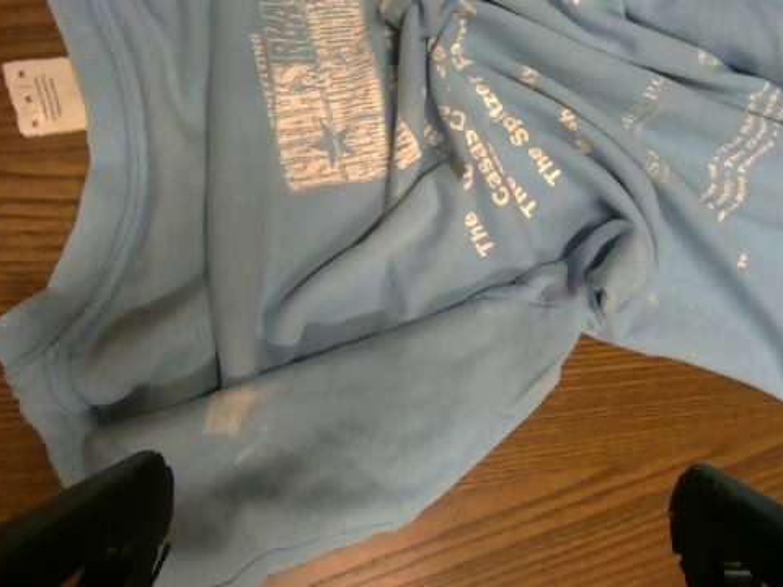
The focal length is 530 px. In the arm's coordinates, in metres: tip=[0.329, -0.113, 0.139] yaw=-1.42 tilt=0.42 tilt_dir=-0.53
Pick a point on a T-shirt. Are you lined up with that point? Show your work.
T-shirt: at (421, 186)
Going straight down, the gripper lands at: (332, 327)
Gap right in the picture ≈ 0.040 m
Gap up in the picture ≈ 0.064 m
Picture right, in the arm's axes = (cos(yaw), sin(yaw)) = (cos(-1.42), sin(-1.42)) = (0.150, -0.989)
Picture up, in the arm's axes = (-sin(yaw), cos(yaw)) = (0.989, 0.150)
Move = gap right × picture right + gap up × picture up = 0.040 × (0.150, -0.989) + 0.064 × (0.989, 0.150) = (0.069, -0.030) m
Goal = tip + move = (0.329, -0.113) + (0.069, -0.030) = (0.398, -0.143) m
Distance to move = √(0.069² + (-0.030)²) = 0.075 m
Lined up (within 0.02 m)? 0.075 ≥ 0.02, so no
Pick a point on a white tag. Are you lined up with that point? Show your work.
White tag: at (41, 79)
Going straight down, the gripper lands at: (332, 327)
Gap right in the picture ≈ -0.106 m
Gap up in the picture ≈ 0.098 m
Picture right, in the arm's axes = (cos(yaw), sin(yaw)) = (cos(-1.42), sin(-1.42)) = (0.150, -0.989)
Picture up, in the arm's axes = (-sin(yaw), cos(yaw)) = (0.989, 0.150)
Move = gap right × picture right + gap up × picture up = -0.106 × (0.150, -0.989) + 0.098 × (0.989, 0.150) = (0.081, 0.120) m
Goal = tip + move = (0.329, -0.113) + (0.081, 0.120) = (0.410, 0.007) m
Distance to move = √(0.081² + 0.120²) = 0.145 m
Lined up (within 0.02 m)? 0.145 ≥ 0.02, so no
